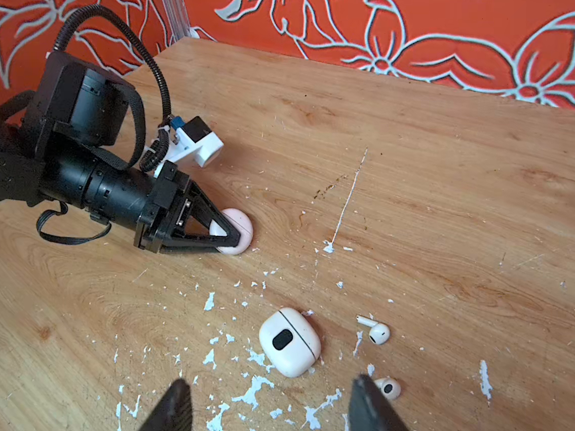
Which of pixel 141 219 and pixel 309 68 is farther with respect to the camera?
pixel 309 68

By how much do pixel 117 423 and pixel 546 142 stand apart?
23.17 inches

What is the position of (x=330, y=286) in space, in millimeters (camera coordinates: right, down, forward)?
(44, 68, 361)

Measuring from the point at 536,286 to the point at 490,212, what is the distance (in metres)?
0.091

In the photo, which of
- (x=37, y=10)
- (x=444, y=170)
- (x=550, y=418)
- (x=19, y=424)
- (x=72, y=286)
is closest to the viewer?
(x=550, y=418)

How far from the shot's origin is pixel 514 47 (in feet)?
1.725

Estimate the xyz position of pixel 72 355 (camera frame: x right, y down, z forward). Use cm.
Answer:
(-21.5, 12.9, 33.4)

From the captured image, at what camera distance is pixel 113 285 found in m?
0.381

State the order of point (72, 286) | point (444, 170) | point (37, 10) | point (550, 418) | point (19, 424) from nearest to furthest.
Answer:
point (550, 418) < point (19, 424) < point (72, 286) < point (444, 170) < point (37, 10)

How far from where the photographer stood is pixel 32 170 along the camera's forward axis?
0.899ft

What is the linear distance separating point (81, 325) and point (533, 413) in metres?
0.417

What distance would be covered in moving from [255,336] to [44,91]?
274 mm

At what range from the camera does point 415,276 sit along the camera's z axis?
0.362 m

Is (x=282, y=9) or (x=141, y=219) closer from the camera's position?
(x=141, y=219)

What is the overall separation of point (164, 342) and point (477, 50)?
0.601 meters

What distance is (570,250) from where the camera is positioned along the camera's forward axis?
0.367 metres

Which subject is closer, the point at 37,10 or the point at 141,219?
the point at 141,219

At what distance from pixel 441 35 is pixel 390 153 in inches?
9.35

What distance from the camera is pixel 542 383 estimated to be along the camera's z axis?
0.292m

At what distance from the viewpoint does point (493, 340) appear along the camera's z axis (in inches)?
12.44

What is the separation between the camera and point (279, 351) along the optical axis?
0.299m

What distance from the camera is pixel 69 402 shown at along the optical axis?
30.7 cm

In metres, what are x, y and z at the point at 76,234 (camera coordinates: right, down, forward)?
(-0.279, 0.022, 0.437)
